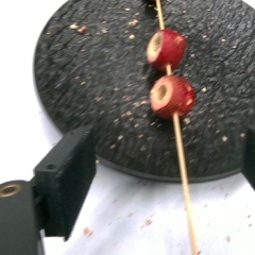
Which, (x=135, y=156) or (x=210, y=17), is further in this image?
(x=210, y=17)

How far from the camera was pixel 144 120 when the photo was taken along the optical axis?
166 mm

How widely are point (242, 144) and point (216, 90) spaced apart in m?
0.05

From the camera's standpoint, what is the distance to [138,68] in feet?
0.63

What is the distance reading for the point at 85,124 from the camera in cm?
15.6

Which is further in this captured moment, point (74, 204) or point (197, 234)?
point (197, 234)

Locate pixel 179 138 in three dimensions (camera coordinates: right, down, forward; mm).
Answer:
(34, 7, 148)

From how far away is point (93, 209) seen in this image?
0.15 meters

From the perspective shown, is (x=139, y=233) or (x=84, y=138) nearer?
(x=84, y=138)

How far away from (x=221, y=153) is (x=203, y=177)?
0.03 meters

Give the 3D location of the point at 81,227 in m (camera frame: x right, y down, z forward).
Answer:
(-0.028, 0.062, 0.144)

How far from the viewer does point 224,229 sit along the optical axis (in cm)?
14.4

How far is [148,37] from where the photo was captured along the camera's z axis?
20.8cm

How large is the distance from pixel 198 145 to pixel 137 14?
140 mm

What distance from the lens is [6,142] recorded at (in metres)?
0.17

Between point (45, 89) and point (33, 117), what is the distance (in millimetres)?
27

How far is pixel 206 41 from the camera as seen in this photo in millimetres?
207
